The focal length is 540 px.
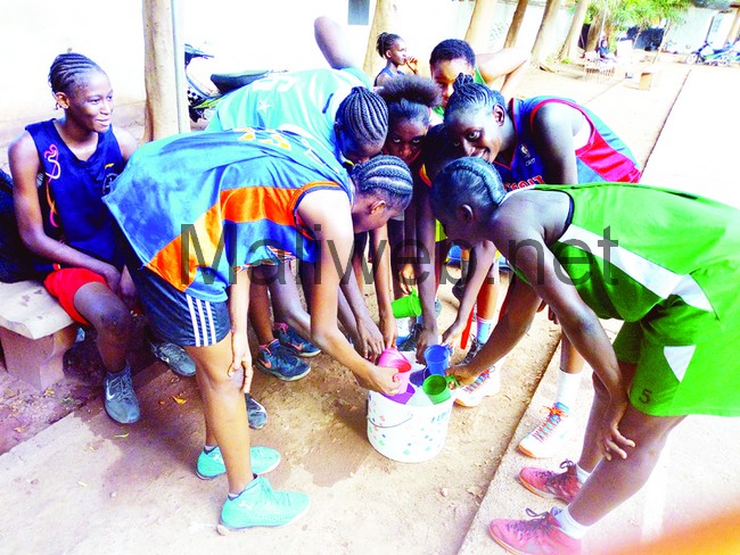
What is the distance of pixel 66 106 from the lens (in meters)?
2.14

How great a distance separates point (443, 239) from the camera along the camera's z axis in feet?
9.27

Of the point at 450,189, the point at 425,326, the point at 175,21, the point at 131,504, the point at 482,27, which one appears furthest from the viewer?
the point at 482,27

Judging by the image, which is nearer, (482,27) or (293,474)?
(293,474)

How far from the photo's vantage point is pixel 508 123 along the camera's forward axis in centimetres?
204

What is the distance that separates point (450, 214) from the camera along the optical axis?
1.66m

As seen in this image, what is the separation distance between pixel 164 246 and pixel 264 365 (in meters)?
1.27

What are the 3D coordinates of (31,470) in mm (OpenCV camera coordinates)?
(-1286, 733, 2033)

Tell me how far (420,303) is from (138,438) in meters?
1.34

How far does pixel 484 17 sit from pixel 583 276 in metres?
7.93

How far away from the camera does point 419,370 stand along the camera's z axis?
2.24 m

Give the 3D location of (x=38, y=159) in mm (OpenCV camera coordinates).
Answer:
(-1313, -466, 2119)

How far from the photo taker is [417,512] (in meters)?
2.02

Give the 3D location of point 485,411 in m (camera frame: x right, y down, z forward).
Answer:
(0.55, 0.64, 2.57)

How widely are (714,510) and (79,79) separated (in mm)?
2953

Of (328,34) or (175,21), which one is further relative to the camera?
(175,21)

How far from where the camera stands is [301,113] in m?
2.18

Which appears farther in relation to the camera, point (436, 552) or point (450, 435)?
point (450, 435)

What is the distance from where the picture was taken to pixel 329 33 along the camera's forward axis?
9.77ft

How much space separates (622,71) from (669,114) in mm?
8661

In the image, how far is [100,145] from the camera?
7.45 feet

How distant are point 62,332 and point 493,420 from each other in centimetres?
197

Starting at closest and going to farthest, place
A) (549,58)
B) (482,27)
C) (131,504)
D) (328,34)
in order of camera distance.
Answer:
(131,504)
(328,34)
(482,27)
(549,58)
